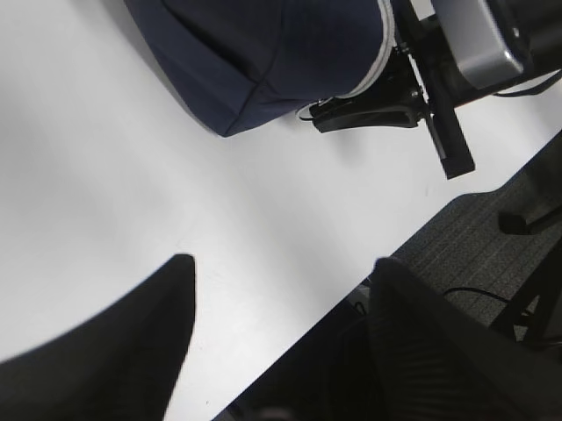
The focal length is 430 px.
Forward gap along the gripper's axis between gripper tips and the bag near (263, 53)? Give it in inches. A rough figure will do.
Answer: around 5 inches
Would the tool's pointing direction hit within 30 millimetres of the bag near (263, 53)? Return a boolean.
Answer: false
